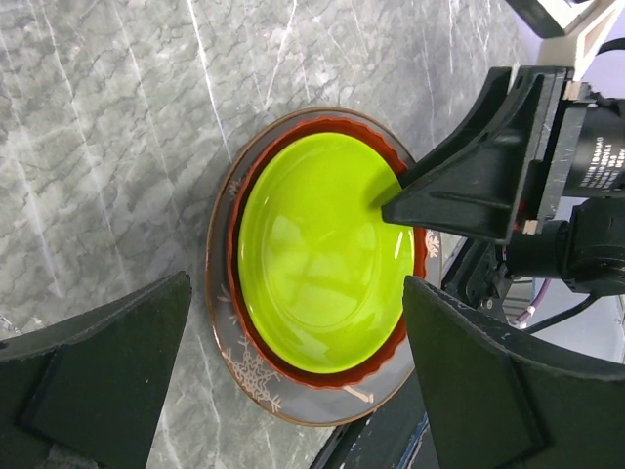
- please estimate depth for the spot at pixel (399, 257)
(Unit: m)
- 0.286 m
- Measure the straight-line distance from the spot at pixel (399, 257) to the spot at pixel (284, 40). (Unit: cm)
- 17.4 cm
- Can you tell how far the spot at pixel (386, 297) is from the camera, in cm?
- 27.8 cm
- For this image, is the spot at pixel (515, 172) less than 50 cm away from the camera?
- yes
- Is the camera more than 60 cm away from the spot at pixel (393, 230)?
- no
